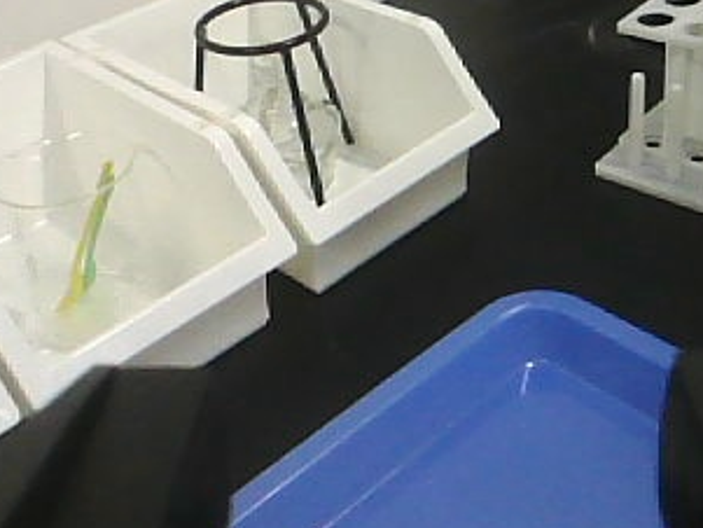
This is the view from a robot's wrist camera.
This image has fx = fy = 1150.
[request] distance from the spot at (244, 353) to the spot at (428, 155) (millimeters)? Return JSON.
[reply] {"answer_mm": 154}
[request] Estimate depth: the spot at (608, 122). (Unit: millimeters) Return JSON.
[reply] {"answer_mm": 791}
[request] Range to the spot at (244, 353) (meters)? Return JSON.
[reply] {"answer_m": 0.649}
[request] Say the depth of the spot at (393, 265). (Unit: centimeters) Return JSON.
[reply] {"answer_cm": 69.5}
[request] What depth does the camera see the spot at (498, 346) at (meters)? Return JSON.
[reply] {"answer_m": 0.594}
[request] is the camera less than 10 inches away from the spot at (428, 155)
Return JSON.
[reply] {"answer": false}
